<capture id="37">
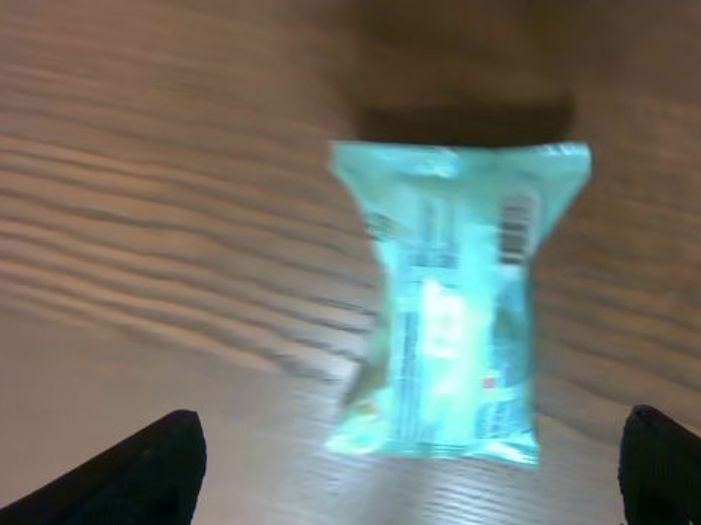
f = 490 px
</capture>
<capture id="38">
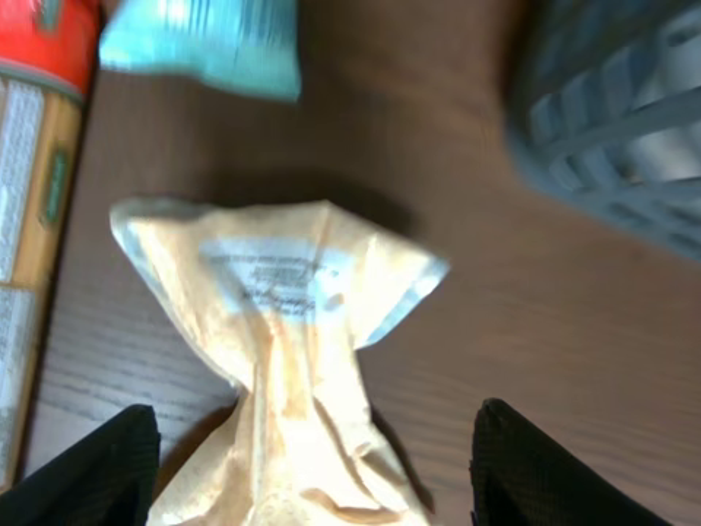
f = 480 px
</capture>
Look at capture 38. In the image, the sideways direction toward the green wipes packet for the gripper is left.
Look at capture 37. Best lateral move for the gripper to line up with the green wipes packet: right.
